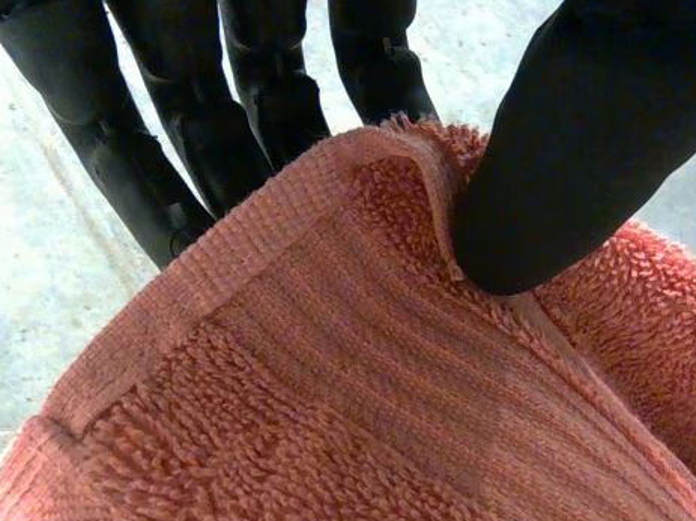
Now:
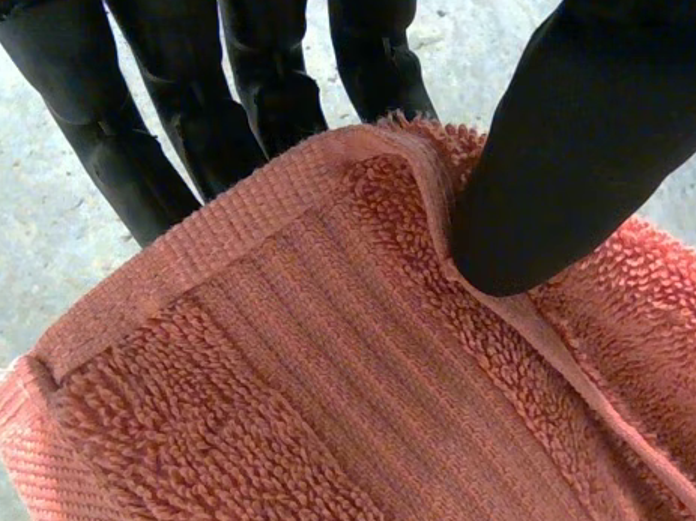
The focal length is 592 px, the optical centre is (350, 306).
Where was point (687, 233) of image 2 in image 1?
hidden
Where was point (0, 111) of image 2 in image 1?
out of view
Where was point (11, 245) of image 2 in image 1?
out of view
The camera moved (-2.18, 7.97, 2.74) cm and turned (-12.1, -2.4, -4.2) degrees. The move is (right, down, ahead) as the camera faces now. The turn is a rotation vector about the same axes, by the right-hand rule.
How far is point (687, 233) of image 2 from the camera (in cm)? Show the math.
Same point in image 1: hidden, so can't triangulate
Depth ≈ 89.2 cm
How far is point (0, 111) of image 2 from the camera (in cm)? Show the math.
Same point in image 1: out of view, so can't triangulate
Depth ≈ 59.2 cm
